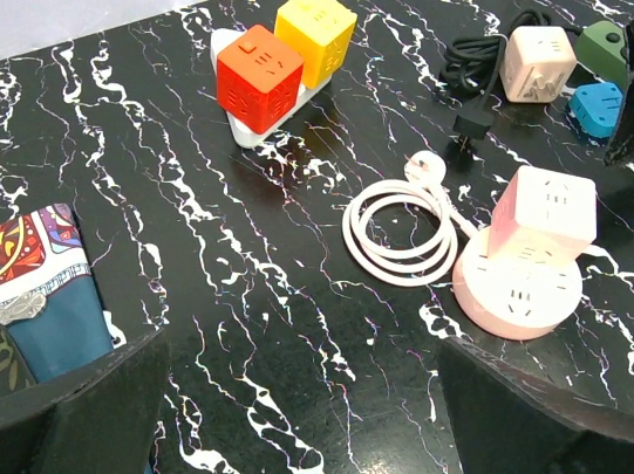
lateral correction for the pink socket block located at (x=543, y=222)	Right: 0.17 metres.
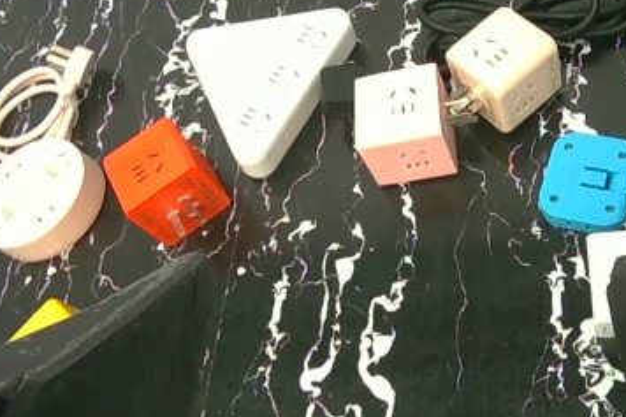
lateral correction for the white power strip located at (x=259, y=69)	Left: 0.12 metres.
